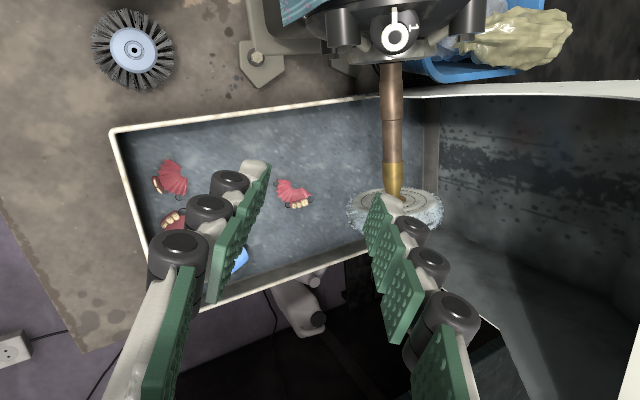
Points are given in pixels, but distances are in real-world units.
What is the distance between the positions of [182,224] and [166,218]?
0.061 ft

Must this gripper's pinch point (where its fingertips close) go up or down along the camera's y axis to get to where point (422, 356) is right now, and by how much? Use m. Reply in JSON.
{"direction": "down", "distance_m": 0.036}

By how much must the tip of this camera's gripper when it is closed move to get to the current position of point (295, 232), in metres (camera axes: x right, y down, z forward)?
(-0.029, 0.032, 0.262)

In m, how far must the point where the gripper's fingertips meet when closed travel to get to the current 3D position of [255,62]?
0.234

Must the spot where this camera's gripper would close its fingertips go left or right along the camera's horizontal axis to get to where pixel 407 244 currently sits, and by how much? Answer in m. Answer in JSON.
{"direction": "right", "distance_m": 0.033}

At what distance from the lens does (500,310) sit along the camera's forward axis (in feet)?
1.021

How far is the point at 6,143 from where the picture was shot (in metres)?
0.269

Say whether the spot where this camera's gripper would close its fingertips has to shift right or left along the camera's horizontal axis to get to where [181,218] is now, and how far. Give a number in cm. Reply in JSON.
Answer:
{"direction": "left", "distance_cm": 13.8}

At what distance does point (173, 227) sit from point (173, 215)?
17 millimetres

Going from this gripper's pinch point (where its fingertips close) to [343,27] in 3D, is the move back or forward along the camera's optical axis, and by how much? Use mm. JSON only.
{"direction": "forward", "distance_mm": 48}

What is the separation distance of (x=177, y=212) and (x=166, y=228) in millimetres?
19

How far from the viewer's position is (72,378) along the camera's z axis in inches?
42.83

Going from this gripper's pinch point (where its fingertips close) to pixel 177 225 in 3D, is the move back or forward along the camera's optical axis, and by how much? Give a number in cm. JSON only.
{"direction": "forward", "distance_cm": 19.1}

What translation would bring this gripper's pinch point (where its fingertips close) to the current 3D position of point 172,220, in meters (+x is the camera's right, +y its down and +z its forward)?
(-0.143, 0.013, 0.180)

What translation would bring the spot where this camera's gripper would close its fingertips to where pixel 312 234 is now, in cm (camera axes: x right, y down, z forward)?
(-0.8, 3.6, 27.4)

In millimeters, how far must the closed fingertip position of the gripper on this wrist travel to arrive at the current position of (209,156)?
227

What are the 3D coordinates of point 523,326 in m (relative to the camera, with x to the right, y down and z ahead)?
(0.174, 0.108, 0.290)

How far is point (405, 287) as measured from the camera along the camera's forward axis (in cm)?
10.7

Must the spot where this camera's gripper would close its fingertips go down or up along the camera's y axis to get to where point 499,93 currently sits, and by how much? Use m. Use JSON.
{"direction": "up", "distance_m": 0.089}

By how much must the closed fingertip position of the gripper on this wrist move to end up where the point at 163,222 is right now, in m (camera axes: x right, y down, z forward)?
(-0.151, 0.015, 0.178)
